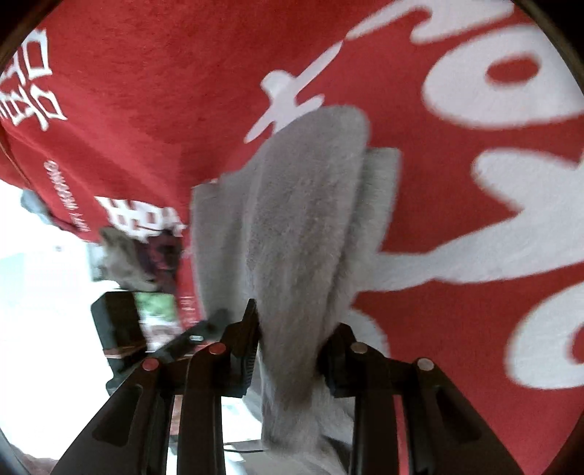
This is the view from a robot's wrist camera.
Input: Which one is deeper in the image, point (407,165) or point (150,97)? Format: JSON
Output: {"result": "point (150,97)"}
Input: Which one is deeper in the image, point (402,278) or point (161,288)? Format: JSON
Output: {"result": "point (161,288)"}
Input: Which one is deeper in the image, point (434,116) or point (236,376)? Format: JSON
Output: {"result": "point (434,116)"}
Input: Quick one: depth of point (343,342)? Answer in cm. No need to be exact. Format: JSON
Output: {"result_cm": 8}
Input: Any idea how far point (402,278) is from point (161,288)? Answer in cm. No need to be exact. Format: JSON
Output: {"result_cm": 86}
